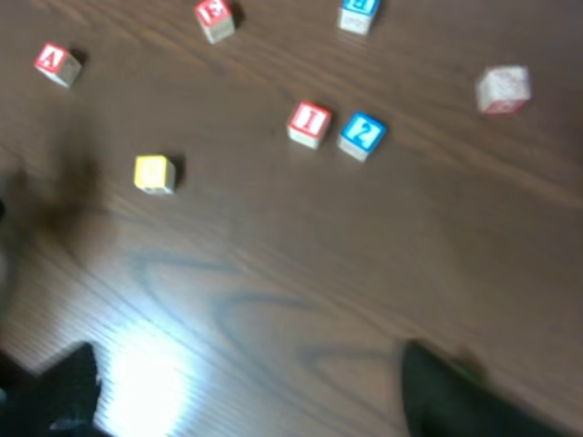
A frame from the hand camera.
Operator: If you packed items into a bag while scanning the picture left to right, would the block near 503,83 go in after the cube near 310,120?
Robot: yes
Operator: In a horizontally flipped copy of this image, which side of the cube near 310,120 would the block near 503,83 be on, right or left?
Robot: left
